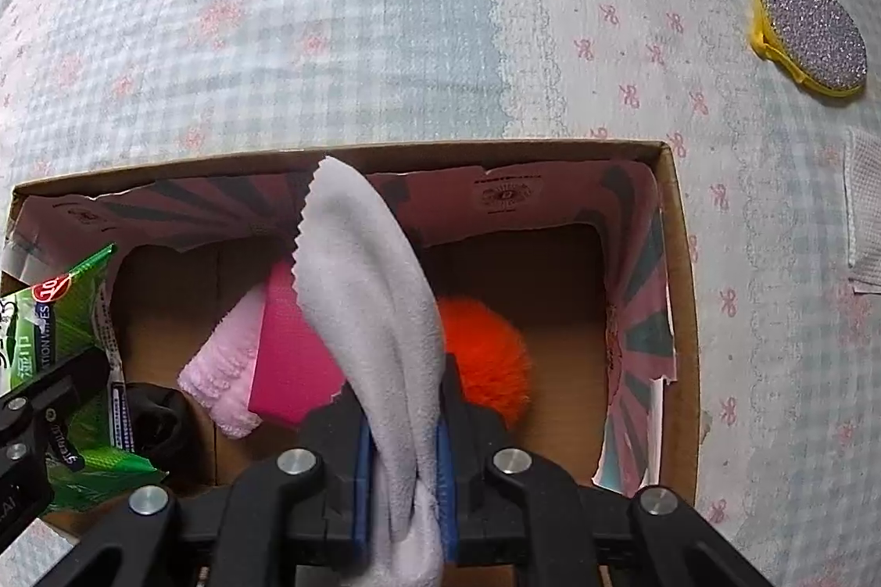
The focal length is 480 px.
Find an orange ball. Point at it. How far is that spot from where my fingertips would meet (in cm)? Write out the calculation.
Where the fingertips would meet: at (402, 381), depth ≈ 12.9 cm
Orange ball: at (495, 367), depth ≈ 19.4 cm
Forward = object depth - fingertip depth = 19.4 - 12.9 = 6.5 cm
Right of the fingertips ≈ 3.9 cm
Down from the fingertips ≈ 1.3 cm
Total distance = √(forward² + right² + down²) = √(6.5² + 3.9² + 1.3²) = 7.7 cm
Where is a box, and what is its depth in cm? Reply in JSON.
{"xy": [542, 279], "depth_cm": 23.9}
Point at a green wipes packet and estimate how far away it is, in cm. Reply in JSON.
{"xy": [38, 325], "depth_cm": 13.6}
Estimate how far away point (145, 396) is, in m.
0.24
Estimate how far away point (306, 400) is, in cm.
18.9
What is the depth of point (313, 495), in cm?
7.0
